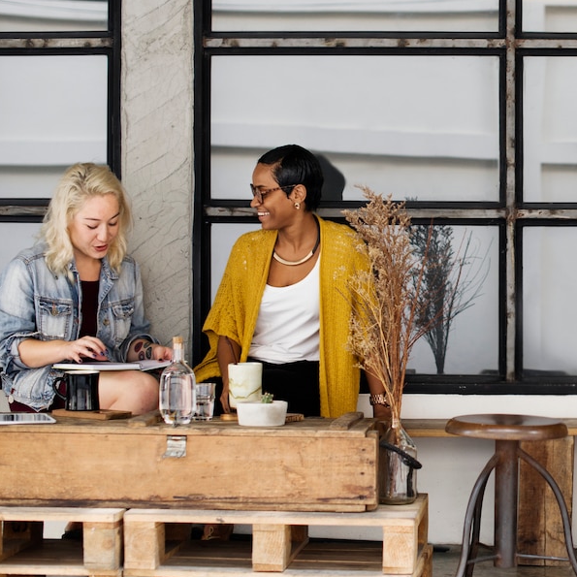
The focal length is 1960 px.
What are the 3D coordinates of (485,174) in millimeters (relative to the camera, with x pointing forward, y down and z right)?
(8461, -494, 850)

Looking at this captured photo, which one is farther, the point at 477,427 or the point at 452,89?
the point at 452,89

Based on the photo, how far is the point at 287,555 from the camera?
5748mm

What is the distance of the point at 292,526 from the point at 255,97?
2.42m

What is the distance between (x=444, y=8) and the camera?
8.48 m

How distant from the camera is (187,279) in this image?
8343mm

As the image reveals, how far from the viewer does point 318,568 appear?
5.77m

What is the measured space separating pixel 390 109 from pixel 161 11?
107 cm

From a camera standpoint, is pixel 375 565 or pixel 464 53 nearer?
pixel 375 565

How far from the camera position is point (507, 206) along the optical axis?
8348 mm

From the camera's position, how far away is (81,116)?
342 inches

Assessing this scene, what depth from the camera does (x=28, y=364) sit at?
688 cm

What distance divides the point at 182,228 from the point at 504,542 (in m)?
2.50

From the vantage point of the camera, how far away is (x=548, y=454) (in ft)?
25.7

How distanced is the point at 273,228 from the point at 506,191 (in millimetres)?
1183

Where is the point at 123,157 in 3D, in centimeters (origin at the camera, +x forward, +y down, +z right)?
(840, -56, -71)

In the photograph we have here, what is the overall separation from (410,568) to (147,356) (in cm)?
218

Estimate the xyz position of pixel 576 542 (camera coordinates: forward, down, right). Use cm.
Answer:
(835, 108, 123)

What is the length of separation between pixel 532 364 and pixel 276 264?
1.34 m

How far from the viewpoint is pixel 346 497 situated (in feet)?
18.7

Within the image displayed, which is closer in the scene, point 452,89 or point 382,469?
point 382,469
